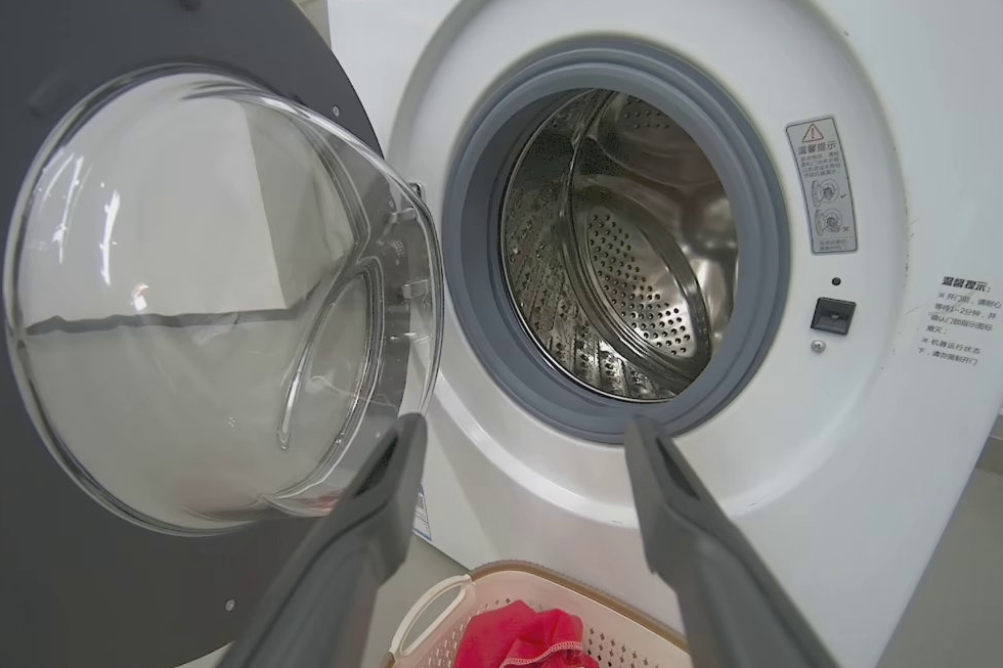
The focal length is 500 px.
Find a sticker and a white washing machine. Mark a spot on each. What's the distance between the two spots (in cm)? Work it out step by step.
Sticker: pixel (817, 144), depth ~ 29.7 cm
White washing machine: pixel (748, 172), depth ~ 32.4 cm
Difference in the image plane ~ 3.0 cm
Depth difference = 32.4 - 29.7 = 2.7 cm
Straight-line distance = sqrt(difference in the image plane**2 + depth difference**2) = sqrt(3.0**2 + 2.7**2) = 4.0 cm
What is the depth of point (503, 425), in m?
0.56
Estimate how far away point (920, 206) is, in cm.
26.1
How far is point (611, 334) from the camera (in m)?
0.78
